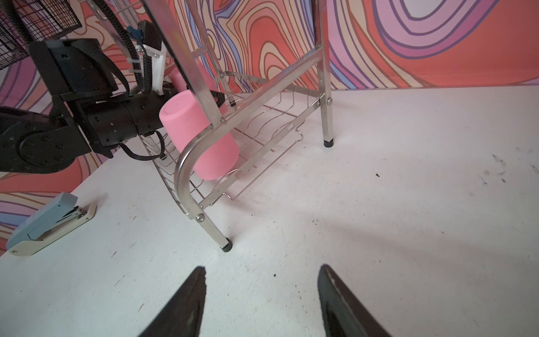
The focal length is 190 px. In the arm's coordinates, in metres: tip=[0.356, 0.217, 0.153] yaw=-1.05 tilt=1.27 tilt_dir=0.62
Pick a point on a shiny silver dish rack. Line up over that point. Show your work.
Shiny silver dish rack: at (181, 177)
Going straight down, the gripper lands at: (298, 323)
Offset right in the image ≈ -0.075 m
Offset up in the image ≈ 0.088 m
Image right, in the arm's axes = (cos(yaw), sin(yaw)) = (cos(-1.05), sin(-1.05)) = (0.498, -0.867)
Image up, in the arm's axes = (-sin(yaw), cos(yaw)) = (0.867, 0.498)
Move = offset right · image right + offset up · image up = -0.075 · (0.498, -0.867) + 0.088 · (0.867, 0.498) = (0.039, 0.109) m
Target = tip + move = (0.356, 0.217) + (0.039, 0.109) = (0.395, 0.326) m
Distance to move = √(0.039² + 0.109²) = 0.116 m
Lined up before moving (within 0.02 m)? 0.116 ≥ 0.02, so no
